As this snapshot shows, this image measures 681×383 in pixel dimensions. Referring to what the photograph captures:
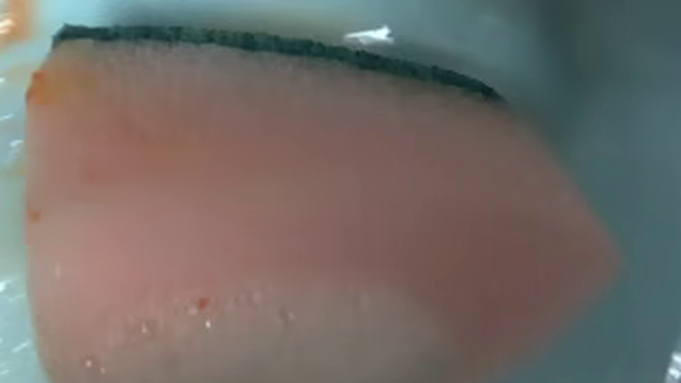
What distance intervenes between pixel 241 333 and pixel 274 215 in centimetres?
1.3

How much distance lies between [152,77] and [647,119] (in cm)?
7.5

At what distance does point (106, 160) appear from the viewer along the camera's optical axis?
0.263 ft

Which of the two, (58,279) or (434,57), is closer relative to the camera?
(58,279)

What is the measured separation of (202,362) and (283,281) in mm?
12

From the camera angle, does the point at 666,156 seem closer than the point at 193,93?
No

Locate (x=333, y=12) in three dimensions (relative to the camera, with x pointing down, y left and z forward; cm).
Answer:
(-2.4, 0.1, 9.3)

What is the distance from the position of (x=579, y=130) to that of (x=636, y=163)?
0.012 metres

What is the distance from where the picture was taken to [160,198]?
79 mm

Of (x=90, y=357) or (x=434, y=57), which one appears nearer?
(x=90, y=357)

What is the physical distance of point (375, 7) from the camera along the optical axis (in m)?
0.095

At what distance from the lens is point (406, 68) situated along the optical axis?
0.098 metres

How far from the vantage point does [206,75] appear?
0.279ft

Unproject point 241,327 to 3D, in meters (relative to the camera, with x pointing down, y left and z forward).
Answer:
(0.015, 0.011, 0.079)

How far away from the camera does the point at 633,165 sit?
116 mm

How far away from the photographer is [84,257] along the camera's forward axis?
0.257 ft

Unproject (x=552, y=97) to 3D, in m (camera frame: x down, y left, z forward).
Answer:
(-0.014, -0.030, 0.107)

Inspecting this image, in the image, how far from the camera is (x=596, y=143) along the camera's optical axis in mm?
112

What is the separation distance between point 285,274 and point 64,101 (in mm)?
33

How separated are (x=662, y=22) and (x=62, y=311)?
91 millimetres

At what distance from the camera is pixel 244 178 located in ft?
0.266
